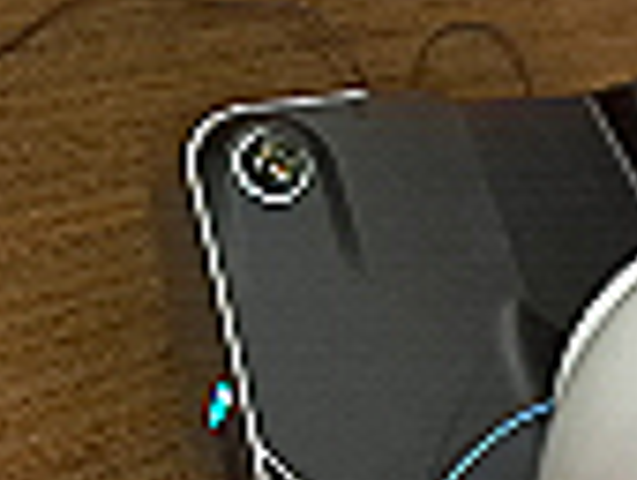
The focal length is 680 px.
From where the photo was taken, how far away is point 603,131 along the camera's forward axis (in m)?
0.641

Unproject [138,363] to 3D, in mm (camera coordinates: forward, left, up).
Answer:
(743, 182, -129)

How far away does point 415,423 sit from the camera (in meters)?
0.447

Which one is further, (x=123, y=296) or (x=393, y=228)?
(x=123, y=296)

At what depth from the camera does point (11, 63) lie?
81.3cm

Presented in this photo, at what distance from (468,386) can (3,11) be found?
66.7cm

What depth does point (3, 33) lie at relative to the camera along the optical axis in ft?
2.693

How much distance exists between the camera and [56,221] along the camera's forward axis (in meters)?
0.772

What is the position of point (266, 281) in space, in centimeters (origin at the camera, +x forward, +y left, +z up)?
(47.2, 3.4, -2.8)

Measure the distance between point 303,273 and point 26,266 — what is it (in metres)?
0.394

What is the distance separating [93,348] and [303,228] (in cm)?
35.0

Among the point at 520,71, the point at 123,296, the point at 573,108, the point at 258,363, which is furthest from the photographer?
the point at 520,71

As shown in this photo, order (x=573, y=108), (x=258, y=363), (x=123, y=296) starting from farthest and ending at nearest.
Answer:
1. (x=123, y=296)
2. (x=573, y=108)
3. (x=258, y=363)

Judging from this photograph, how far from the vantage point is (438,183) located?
0.529 metres

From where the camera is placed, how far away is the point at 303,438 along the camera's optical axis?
1.423 feet

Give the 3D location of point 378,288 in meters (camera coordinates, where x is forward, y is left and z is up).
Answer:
(0.484, -0.043, -0.035)

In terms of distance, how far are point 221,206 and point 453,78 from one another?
1.745 ft

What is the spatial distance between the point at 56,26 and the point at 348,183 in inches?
18.88

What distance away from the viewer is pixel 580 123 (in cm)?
64.3

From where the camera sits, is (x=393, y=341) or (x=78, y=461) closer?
(x=393, y=341)

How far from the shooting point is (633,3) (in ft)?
3.375

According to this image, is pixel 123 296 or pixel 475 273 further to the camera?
pixel 123 296

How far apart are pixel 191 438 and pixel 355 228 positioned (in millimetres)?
350
